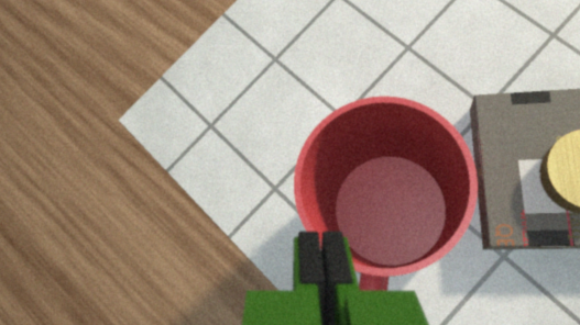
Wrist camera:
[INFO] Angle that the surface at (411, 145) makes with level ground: 87°
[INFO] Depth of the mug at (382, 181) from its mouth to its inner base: 8.6 cm
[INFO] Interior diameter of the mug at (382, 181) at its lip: 6.6 cm
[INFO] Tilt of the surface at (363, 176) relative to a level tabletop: 0°
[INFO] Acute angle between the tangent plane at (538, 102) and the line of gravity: 90°
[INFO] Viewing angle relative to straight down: 17°
